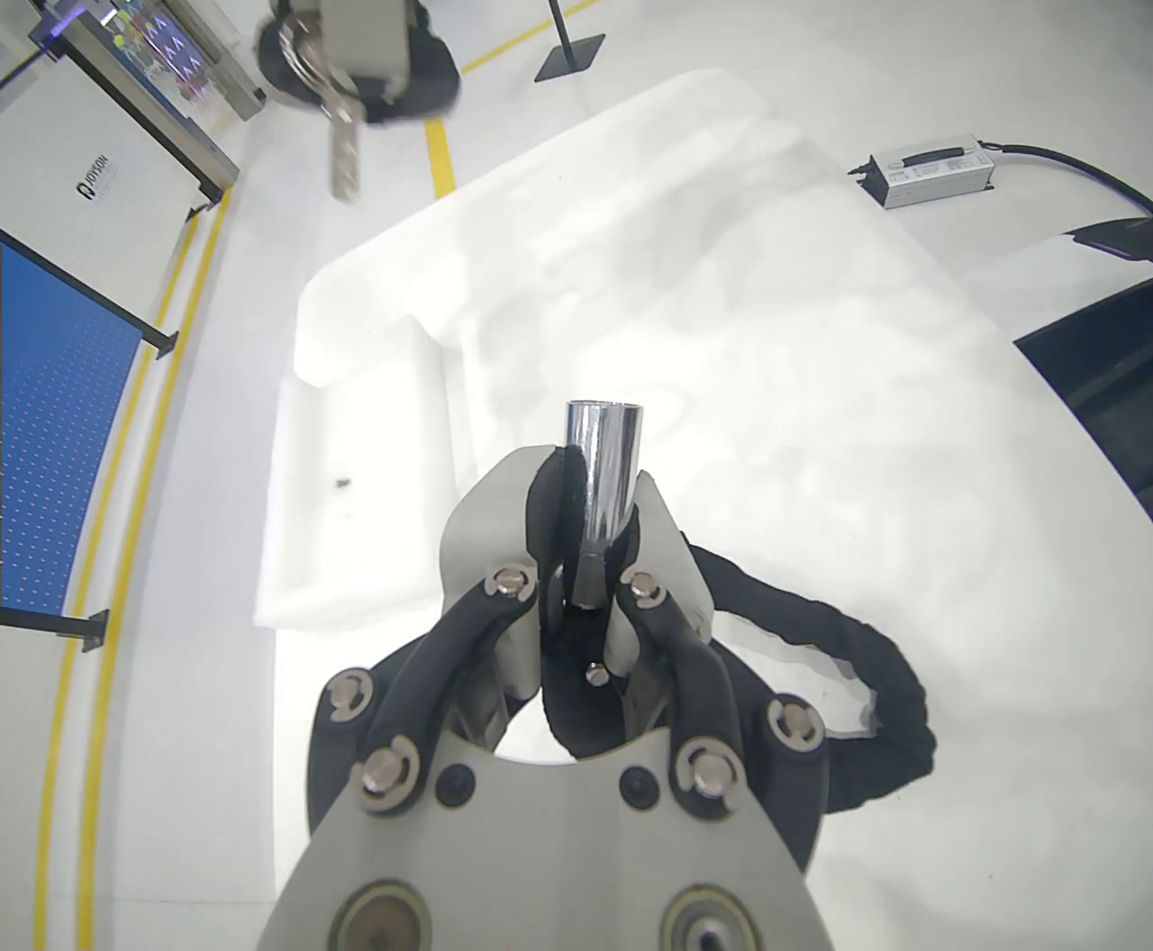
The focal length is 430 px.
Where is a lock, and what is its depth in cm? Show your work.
Pixel: (602, 468)
Edges: (591, 608), (605, 402)
Apparent size = sqrt((605 - 591)**2 + (608 - 402)**2) = 206 px
Real size ~ 4.9 cm
Distance = focal length * real size / apparent size = 430 * 4.9 / 206 = 10.2 cm
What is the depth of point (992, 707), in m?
0.197
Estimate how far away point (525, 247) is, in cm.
45.8
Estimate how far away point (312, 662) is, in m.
0.350
